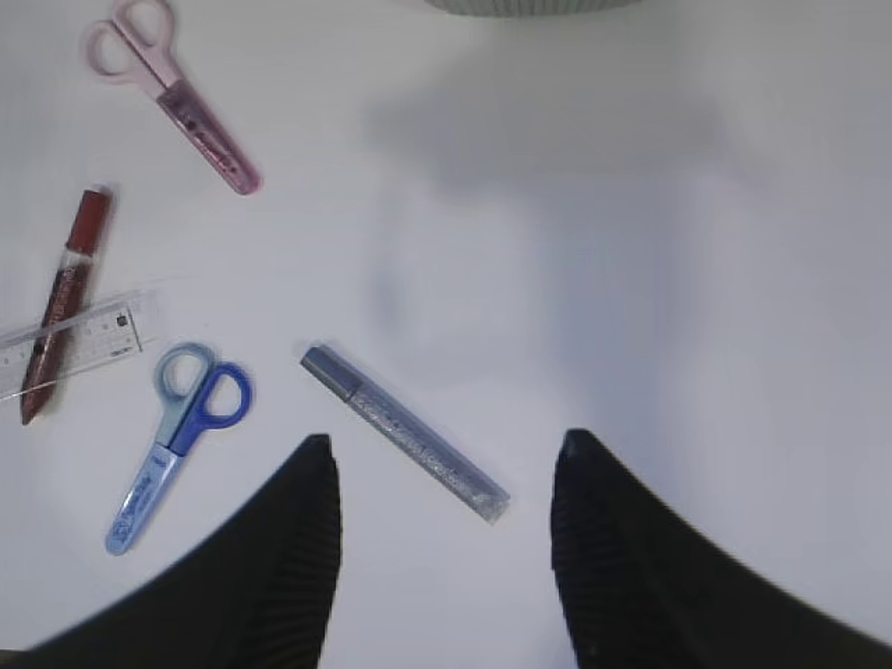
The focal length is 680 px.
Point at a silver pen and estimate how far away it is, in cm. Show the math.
Pixel: (388, 417)
Edges: (308, 350), (502, 511)
Span in pixels = √((502 - 308)² + (511 - 350)²) = 252 px
Real span ≈ 12.9 cm
Depth = focal length × real span / span in pixels = 680 × 12.9 / 252 = 34.8 cm
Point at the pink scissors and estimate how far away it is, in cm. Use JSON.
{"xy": [154, 70], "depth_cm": 36.5}
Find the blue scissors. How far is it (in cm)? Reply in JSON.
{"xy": [187, 418], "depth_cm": 36.8}
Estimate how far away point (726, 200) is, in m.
0.334
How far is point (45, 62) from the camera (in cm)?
37.4
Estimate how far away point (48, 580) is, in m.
0.389
